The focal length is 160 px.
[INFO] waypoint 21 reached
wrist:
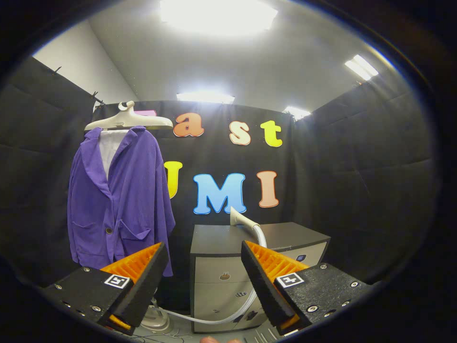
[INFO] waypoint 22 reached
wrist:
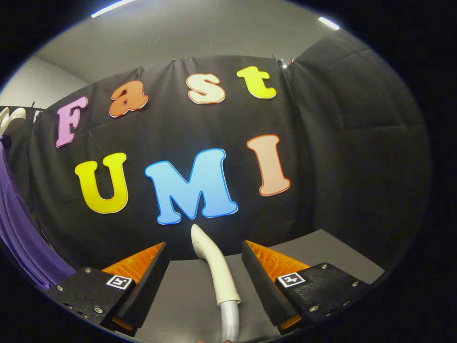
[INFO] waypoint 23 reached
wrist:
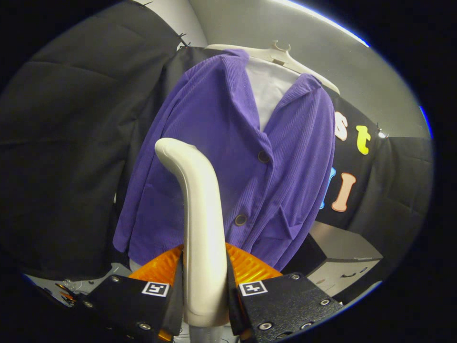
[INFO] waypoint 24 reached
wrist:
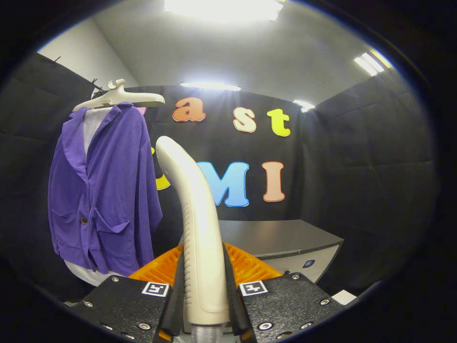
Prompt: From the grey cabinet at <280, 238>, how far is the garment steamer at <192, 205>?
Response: About 41.9 cm, straight-line.

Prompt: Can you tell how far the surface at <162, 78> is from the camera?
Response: Estimated at 245.0 cm.

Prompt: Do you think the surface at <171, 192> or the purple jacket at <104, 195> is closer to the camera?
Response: The purple jacket at <104, 195>.

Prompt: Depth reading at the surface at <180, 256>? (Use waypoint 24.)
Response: I'd estimate 9.7 cm.

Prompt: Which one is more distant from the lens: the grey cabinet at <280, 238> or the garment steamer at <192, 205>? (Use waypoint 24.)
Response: It's the grey cabinet.

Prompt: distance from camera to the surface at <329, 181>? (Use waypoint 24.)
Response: About 87.6 cm from the camera.

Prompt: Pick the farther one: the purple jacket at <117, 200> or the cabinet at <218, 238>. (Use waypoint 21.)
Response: I think the cabinet.

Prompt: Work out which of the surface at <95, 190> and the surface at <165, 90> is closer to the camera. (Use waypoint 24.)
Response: I'd say the surface at <95, 190>.

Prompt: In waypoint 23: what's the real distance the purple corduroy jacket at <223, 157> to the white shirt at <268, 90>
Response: 18.0 cm

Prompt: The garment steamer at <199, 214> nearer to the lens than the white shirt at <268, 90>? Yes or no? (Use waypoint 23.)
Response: Yes

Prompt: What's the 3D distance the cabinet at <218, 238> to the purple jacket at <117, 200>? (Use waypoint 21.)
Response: My estimate is 37.2 cm.

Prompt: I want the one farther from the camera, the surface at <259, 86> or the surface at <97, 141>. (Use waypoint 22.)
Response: The surface at <259, 86> is more distant.

